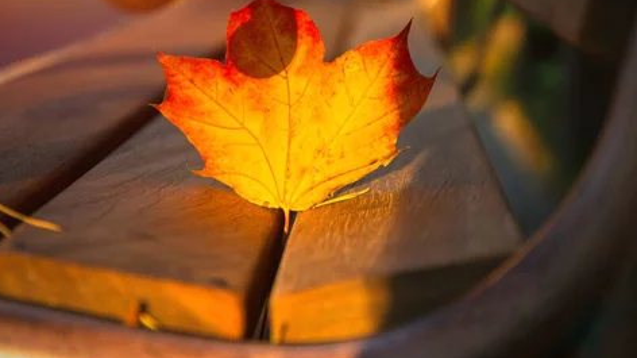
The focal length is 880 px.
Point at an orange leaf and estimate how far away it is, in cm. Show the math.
Pixel: (293, 107)
Opposite edges: (158, 107), (423, 104)
Apparent size = sqrt((423 - 158)^2 + (107 - 104)^2) = 265 px
Real size: about 10.1 cm
Depth = focal length * real size / apparent size = 880 * 10.1 / 265 = 33.5 cm
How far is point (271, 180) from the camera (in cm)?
33.4
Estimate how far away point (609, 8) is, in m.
0.34
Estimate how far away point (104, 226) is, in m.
0.31
